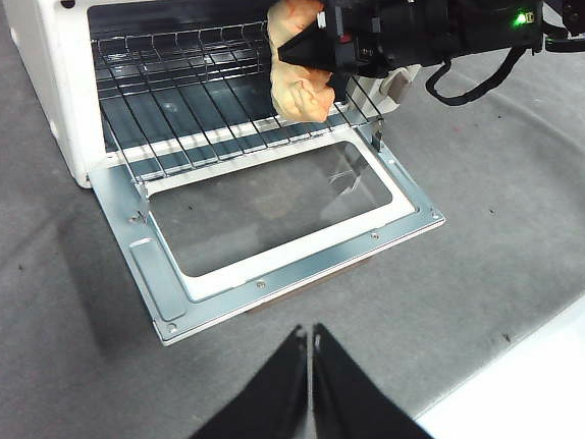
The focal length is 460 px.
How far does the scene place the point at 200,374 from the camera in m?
0.359

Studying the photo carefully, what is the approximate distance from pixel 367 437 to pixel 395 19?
31.3cm

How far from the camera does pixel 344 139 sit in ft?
1.736

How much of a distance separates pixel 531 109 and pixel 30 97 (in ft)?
2.131

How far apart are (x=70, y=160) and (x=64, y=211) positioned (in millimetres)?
57

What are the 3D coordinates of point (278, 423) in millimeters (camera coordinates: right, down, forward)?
(-2, 33, 75)

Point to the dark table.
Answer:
(507, 185)

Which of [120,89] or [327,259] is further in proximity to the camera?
[120,89]

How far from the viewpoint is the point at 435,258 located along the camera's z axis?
48.1 cm

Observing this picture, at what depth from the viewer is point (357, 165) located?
53.1cm

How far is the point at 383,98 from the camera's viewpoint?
20.69 inches

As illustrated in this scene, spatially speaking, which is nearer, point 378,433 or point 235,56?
point 378,433

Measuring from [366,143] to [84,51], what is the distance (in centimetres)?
32.0

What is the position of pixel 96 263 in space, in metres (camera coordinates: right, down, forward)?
(-0.162, 0.036, 0.390)

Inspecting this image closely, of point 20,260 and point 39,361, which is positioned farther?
point 20,260

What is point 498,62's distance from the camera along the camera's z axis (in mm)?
733

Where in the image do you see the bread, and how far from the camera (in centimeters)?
[298,69], 37.1 centimeters

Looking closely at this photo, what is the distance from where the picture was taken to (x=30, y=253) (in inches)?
15.04

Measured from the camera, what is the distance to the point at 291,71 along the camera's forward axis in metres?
0.373
